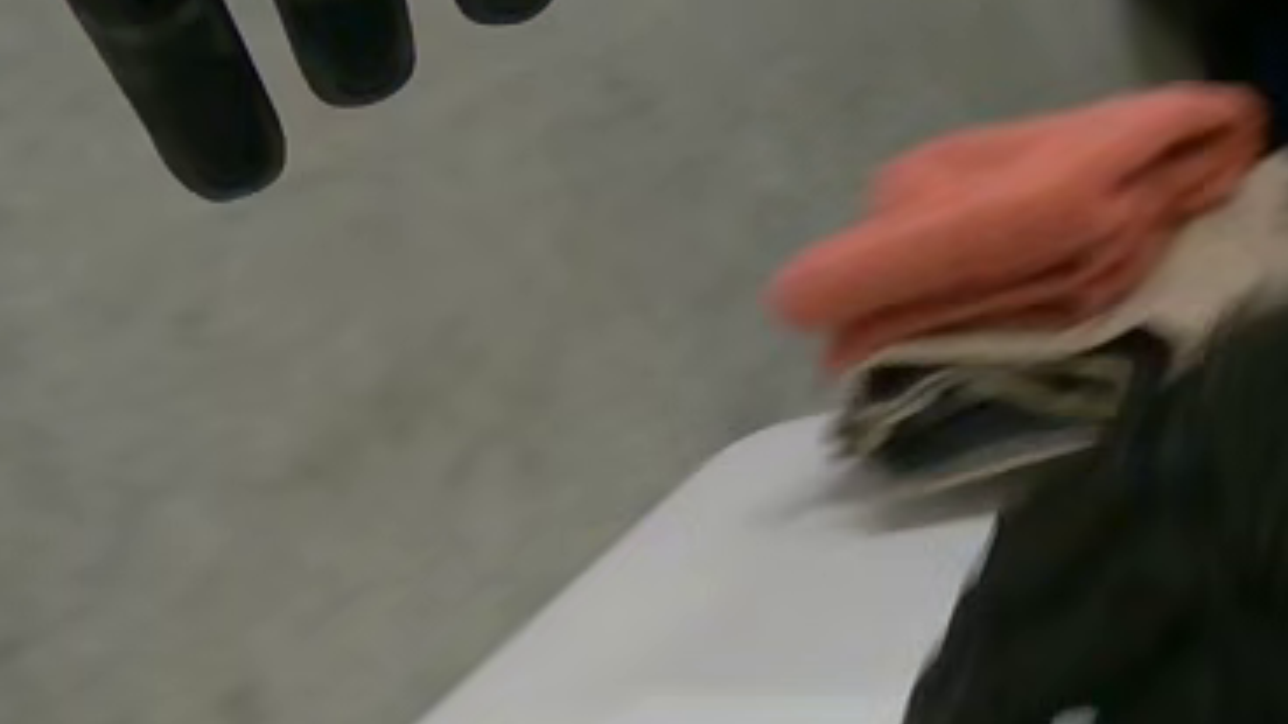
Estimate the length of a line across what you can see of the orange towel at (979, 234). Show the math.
Actual size ≈ 23.8 cm
Edges: (774, 280), (1235, 179)
Apparent size = sqrt((1235 - 774)^2 + (280 - 179)^2) = 472 px
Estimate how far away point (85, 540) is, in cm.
67.9
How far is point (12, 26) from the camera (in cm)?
68.4
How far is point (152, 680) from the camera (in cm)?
69.5
